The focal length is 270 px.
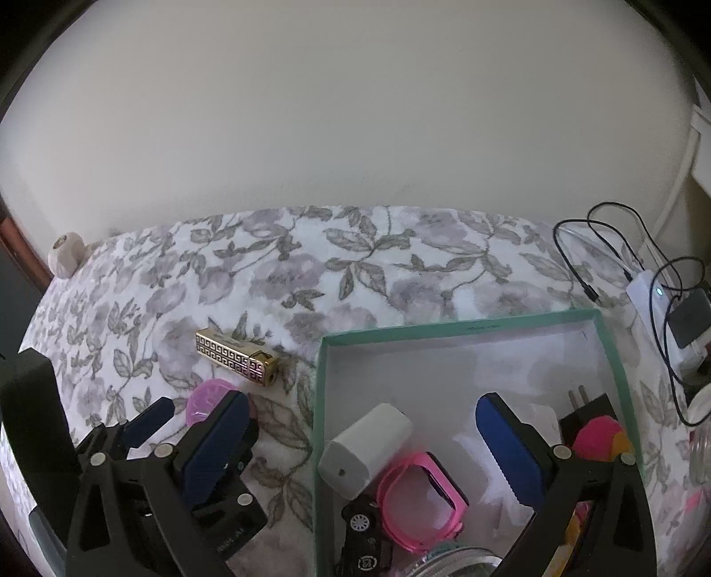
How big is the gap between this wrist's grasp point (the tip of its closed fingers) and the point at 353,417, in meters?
0.055

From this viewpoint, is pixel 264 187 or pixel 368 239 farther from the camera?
pixel 264 187

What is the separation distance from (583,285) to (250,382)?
326mm

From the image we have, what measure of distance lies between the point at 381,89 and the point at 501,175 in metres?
0.178

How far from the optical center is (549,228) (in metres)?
0.265

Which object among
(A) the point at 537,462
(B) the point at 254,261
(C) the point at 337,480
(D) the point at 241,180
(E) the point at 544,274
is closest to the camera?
(A) the point at 537,462

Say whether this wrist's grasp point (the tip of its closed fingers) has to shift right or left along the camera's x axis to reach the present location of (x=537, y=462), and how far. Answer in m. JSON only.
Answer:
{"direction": "right", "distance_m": 0.051}

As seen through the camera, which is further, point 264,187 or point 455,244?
point 264,187

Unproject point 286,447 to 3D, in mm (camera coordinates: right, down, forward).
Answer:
(-50, 92, 167)

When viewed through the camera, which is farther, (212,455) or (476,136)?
(476,136)

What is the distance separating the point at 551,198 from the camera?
28.0cm

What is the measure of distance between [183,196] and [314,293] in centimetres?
33.2

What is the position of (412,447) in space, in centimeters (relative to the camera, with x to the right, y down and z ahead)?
(3.4, 8.6, 15.8)

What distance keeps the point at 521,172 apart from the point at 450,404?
0.960ft

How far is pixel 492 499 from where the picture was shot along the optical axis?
0.428 ft

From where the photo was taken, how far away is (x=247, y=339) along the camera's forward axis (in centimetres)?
21.9

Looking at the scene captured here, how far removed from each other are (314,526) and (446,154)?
36.5 cm

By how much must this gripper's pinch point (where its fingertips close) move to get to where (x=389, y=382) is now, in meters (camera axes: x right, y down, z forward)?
(0.019, 0.012, 0.055)

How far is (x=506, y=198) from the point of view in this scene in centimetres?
30.0

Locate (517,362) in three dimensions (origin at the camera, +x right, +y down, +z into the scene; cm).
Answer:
(11.8, 3.8, 18.0)

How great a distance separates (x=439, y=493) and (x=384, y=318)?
0.137m

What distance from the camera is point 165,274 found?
28.5 cm

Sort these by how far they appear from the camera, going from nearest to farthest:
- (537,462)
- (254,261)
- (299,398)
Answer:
(537,462), (299,398), (254,261)

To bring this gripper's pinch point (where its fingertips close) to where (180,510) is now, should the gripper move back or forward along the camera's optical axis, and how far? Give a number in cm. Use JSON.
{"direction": "back", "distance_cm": 8.9}

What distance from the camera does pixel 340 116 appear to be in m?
0.252

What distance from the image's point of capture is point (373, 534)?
108 mm

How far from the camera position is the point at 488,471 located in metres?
0.142
